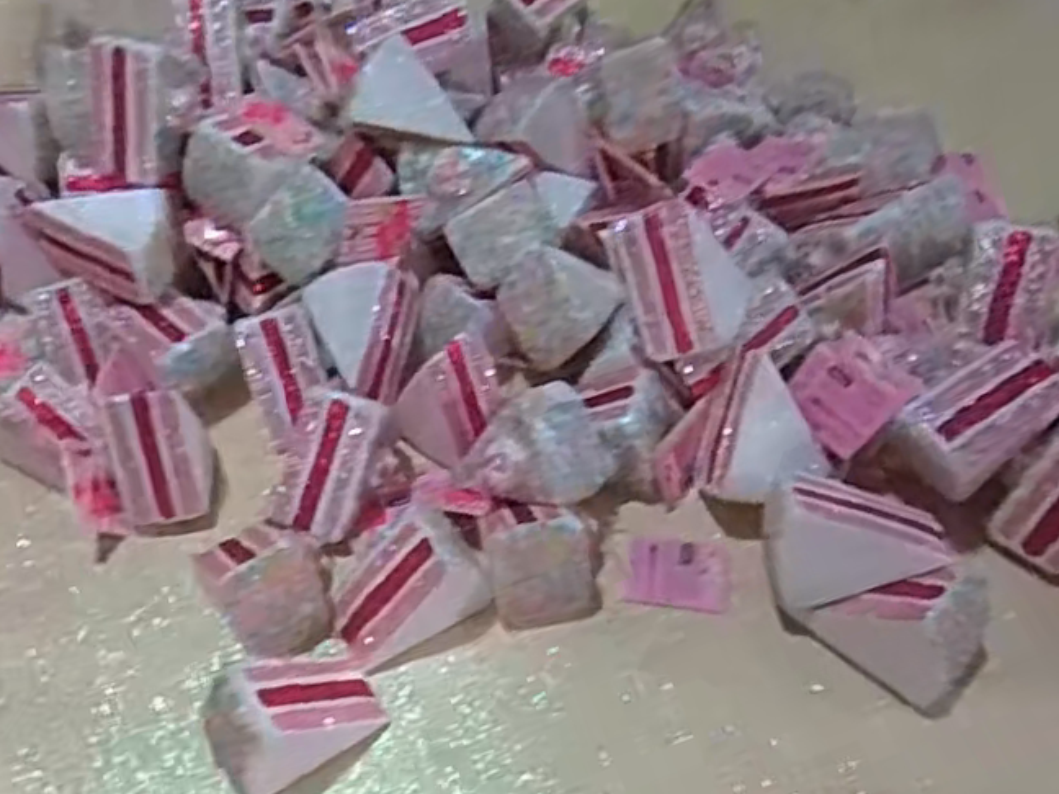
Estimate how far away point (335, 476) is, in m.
0.584
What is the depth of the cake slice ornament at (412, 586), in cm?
56.6
